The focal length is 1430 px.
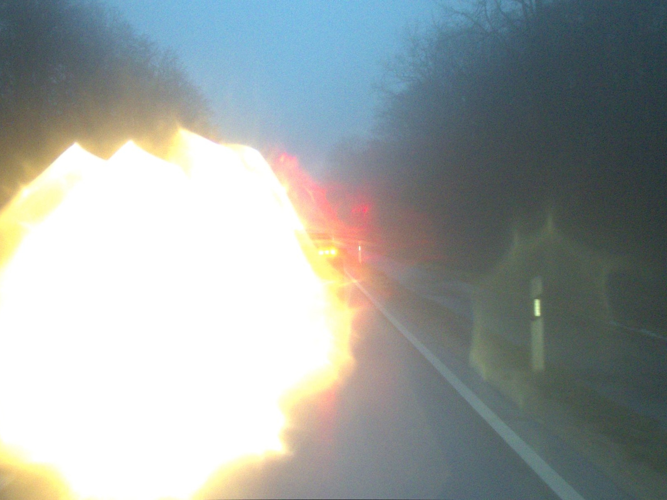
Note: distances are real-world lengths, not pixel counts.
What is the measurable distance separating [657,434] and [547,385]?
407cm

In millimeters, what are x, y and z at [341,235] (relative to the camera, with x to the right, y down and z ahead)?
(142, -251, 25183)

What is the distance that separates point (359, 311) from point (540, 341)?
9939mm

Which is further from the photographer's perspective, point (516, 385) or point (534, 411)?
point (516, 385)

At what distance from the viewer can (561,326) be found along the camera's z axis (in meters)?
15.4

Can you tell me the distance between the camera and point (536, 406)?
509 inches

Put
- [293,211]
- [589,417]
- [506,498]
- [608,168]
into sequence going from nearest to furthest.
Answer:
1. [506,498]
2. [589,417]
3. [293,211]
4. [608,168]

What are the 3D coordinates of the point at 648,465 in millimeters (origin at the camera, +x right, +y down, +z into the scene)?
(2072, 1406, 9413)

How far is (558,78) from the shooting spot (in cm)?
5492

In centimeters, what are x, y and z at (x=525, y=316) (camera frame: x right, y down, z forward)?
(206, 71, 1539)

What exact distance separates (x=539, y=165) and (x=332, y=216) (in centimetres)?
3153

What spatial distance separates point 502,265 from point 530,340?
0.86 m

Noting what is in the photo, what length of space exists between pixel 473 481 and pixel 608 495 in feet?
2.83

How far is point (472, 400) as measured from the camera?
12982mm

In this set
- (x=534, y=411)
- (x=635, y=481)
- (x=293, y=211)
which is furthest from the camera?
(x=293, y=211)

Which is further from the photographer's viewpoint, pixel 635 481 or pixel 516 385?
pixel 516 385

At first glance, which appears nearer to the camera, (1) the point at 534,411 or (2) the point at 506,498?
(2) the point at 506,498

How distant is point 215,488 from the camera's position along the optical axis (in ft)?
27.3

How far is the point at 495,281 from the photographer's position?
15.4m

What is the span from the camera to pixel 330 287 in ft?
82.4

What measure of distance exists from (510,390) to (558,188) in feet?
133

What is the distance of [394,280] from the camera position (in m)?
25.1

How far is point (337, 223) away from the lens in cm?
2500
